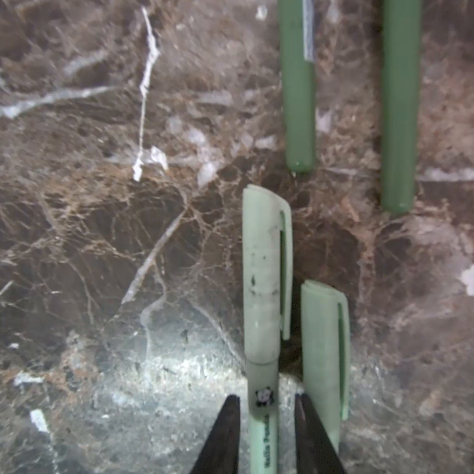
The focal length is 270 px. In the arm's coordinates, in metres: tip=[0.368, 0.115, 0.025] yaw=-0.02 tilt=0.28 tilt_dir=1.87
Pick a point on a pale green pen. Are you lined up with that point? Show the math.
Pale green pen: pixel (322, 302)
Where the gripper would land: (263, 380)
Gap right in the picture ≈ 0.019 m
Gap up in the picture ≈ 0.030 m
Picture right, in the arm's axes = (cos(yaw), sin(yaw)) = (cos(-0.02), sin(-0.02)) = (1.000, -0.020)
Picture up, in the arm's axes = (-sin(yaw), cos(yaw)) = (0.020, 1.000)
Move = gap right * picture right + gap up * picture up = 0.019 * (1.000, -0.020) + 0.030 * (0.020, 1.000) = (0.020, 0.030) m
Target = tip + move = (0.368, 0.115) + (0.020, 0.030) = (0.388, 0.145) m
Distance to move = sqrt(0.020^2 + 0.030^2) = 0.036 m
Lined up (within 0.02 m)? 0.036 >= 0.02, so no
